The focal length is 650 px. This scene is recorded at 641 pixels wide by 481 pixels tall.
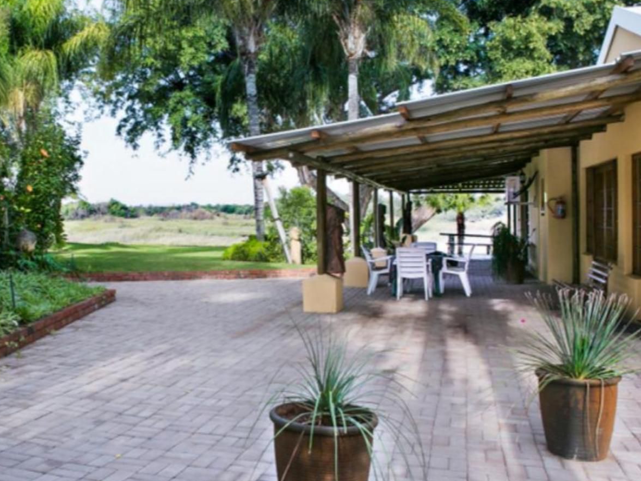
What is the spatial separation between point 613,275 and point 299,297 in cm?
514

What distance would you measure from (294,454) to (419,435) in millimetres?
1770

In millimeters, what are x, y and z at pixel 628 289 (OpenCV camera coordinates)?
(4093, 652, 8853)

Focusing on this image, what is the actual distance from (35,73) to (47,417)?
18150 millimetres

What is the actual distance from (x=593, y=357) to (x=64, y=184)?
11400 mm

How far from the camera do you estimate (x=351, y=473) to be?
312 cm

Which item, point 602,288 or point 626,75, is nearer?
point 626,75

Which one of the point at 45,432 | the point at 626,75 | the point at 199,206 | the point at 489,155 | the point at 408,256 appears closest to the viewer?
the point at 45,432

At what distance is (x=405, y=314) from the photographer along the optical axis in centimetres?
980

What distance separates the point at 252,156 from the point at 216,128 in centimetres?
1819

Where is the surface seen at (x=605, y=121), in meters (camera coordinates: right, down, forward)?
(3.98, -1.67, 9.36)

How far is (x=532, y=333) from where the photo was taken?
8.12 m

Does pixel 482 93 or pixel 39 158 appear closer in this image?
pixel 482 93

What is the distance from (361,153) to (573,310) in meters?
6.02

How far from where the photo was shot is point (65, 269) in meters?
12.9

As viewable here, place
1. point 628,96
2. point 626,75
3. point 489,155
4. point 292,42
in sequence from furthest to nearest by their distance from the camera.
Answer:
point 292,42 → point 489,155 → point 628,96 → point 626,75

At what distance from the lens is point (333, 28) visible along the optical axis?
18854 mm

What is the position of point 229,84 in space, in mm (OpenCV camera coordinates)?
(-3112, -5304, 22147)

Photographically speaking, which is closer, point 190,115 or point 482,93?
point 482,93

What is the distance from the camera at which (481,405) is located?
5343 mm

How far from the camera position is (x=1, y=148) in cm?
1004

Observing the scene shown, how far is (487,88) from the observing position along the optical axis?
6.21 meters

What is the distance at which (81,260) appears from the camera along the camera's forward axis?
17480 millimetres
